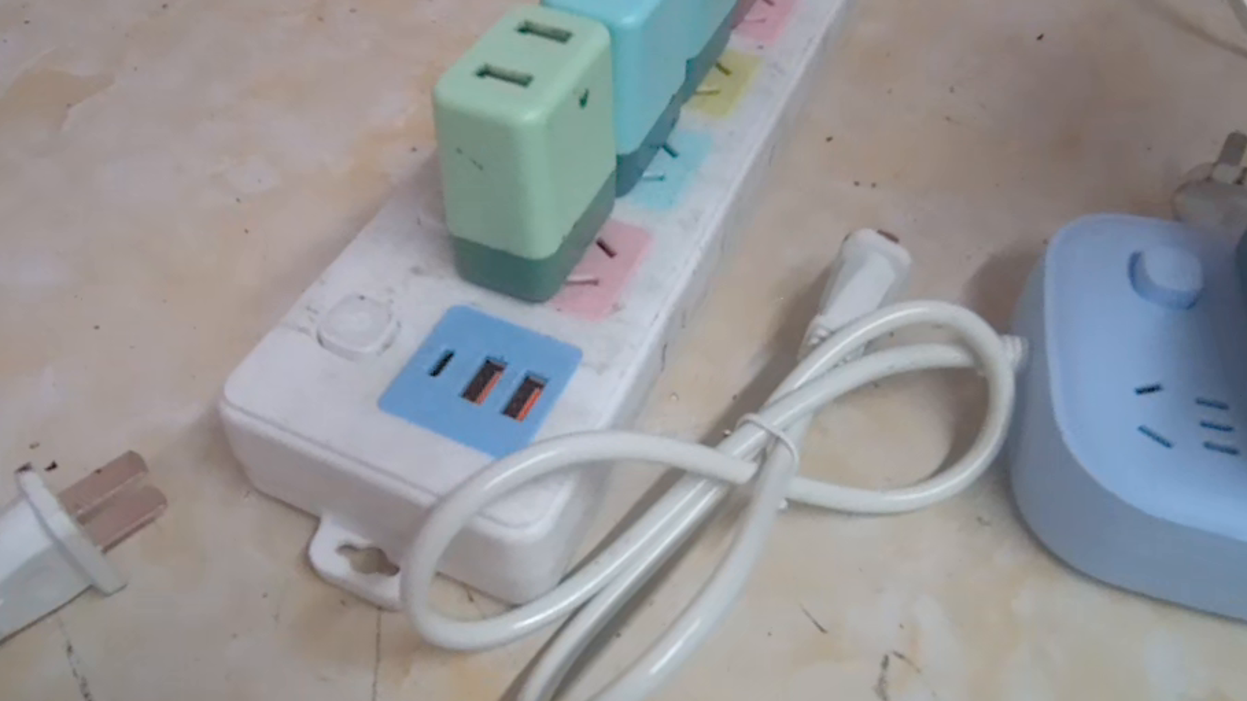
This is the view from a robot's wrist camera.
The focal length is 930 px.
[request] If we moved the white power strip at (325, 449) instead of the camera, which way sideways would it need to go to be horizontally centred in the photo?
[reply] right
[request] Quick check: is the blue socket block at (480, 380) less than 7.1 cm wide?
[reply] Yep.
[request] what move in the camera's directions, left/right, up/down and forward/back, gets the blue socket block at (480, 380) to where the white power strip at (325, 449) is? Give it in centimeters.
[reply] left 2.9, then down 1.4, then back 1.5
